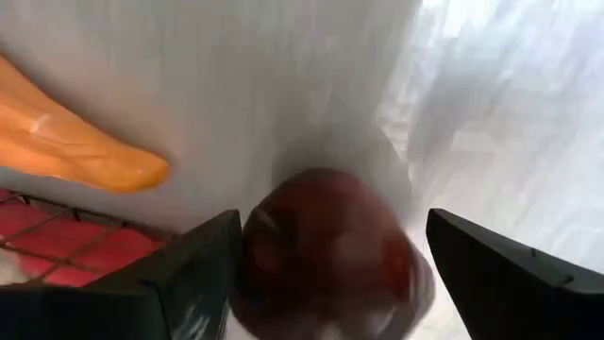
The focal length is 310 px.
Operator: Depth to the spot at pixel (503, 62), please. (Unit: m)
Robot: 0.106
Operator: Which is closest to the camera between the dark purple round at (329, 255) and the spot at pixel (158, 113)?
Robot: dark purple round at (329, 255)
Operator: What is the distance between the camera and the spot at pixel (583, 26), in m?
Robot: 0.098
Operator: Give me the range from the camera to the spot at pixel (439, 264). (Unit: m)
Robot: 0.097
Operator: what depth is the spot at pixel (91, 248) at
(Unit: m)
Robot: 0.146
